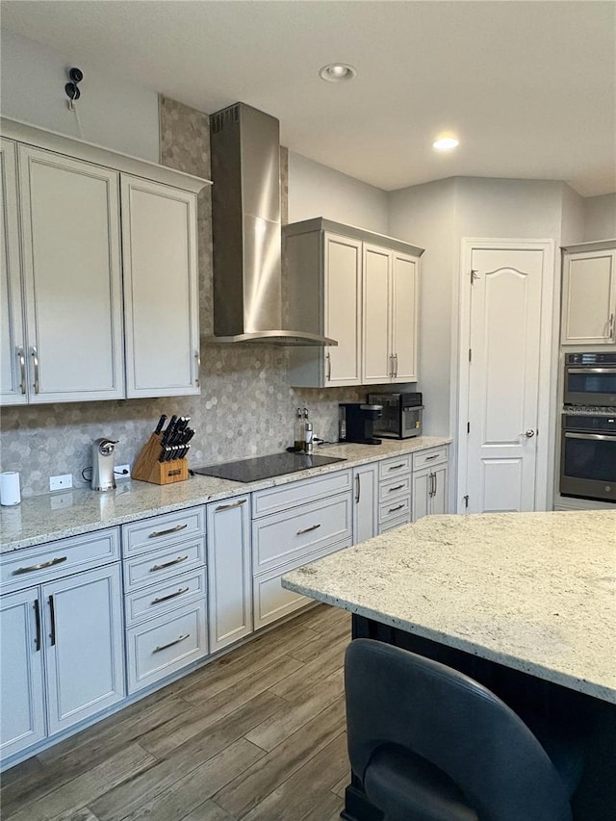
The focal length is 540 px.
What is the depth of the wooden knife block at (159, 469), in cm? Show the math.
Edges: (131, 471), (188, 471)
Real size ≈ 29.8 cm
Apparent size = 188 − 131 = 57 px
Depth = focal length × real size / apparent size = 540 × 29.8 / 57 = 282.3 cm
